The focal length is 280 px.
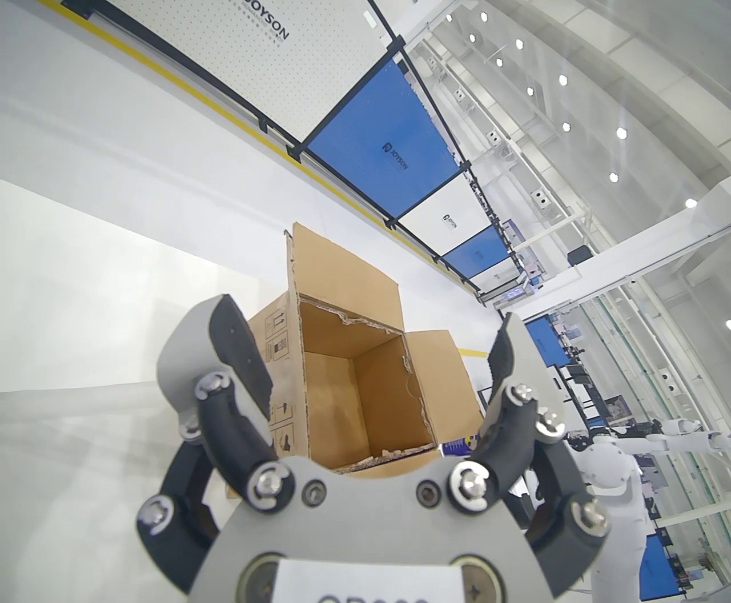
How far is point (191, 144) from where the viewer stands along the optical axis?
4.744 ft

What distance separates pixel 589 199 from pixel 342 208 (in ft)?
17.971

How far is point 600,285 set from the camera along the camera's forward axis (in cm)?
480.4

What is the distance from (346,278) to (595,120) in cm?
662.2

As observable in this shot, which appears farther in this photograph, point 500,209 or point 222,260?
point 500,209

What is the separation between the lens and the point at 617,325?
18.208ft

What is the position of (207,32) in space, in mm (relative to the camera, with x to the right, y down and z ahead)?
(-980, -1597, 1488)

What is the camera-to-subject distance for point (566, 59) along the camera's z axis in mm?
4425

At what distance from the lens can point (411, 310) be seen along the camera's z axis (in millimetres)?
2751

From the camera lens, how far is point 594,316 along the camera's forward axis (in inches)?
229.73

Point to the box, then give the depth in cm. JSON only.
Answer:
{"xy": [365, 393], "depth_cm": 61.0}

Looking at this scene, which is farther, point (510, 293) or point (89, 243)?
point (510, 293)

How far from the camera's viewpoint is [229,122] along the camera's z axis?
1.818 meters

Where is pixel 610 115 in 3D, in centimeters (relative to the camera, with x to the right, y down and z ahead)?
(412.7, -321.5, 431.6)

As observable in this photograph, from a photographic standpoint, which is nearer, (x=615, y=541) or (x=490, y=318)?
(x=615, y=541)

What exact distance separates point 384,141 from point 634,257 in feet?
15.985

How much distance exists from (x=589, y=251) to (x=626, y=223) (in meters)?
0.813

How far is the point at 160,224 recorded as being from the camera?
1108mm
